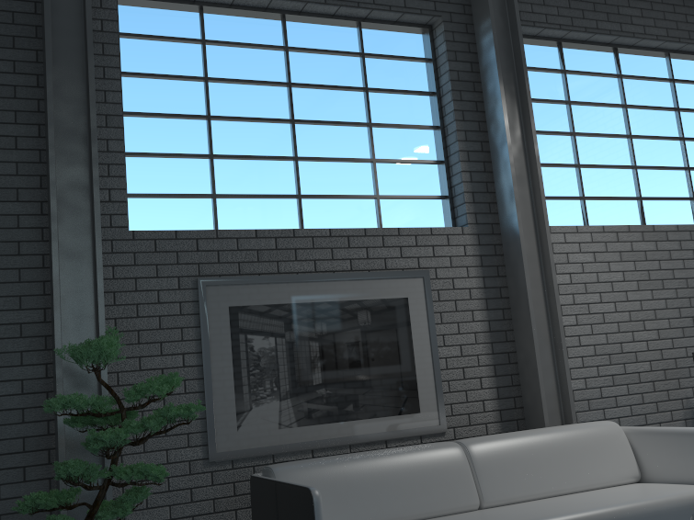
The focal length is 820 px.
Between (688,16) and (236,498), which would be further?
(688,16)

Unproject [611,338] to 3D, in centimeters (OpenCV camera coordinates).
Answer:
(184, 55, 569)

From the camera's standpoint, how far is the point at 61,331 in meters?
4.07

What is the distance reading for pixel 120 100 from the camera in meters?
4.62

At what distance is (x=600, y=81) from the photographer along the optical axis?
635 centimetres

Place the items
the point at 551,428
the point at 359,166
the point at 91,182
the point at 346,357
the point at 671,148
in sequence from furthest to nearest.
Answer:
the point at 671,148
the point at 359,166
the point at 346,357
the point at 551,428
the point at 91,182

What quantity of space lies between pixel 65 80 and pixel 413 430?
2.82 meters

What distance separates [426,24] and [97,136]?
2.50 m

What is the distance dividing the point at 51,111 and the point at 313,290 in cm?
177

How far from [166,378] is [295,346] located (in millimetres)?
1566

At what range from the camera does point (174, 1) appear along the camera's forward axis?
5013 millimetres

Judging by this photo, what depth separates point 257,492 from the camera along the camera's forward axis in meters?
3.87

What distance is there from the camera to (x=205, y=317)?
457cm

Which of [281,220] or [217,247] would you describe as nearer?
[217,247]

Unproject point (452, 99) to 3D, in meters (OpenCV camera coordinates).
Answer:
(0.72, -1.09, 5.52)

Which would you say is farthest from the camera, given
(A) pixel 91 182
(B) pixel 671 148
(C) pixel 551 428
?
(B) pixel 671 148

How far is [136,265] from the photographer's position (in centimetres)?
449

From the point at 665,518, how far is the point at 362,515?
56.3 inches

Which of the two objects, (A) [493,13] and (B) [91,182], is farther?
(A) [493,13]

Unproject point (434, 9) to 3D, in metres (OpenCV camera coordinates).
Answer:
(0.60, -1.73, 5.60)

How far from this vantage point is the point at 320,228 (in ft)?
17.0

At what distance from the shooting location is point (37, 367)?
420 centimetres

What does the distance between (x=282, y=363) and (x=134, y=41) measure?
84.2 inches
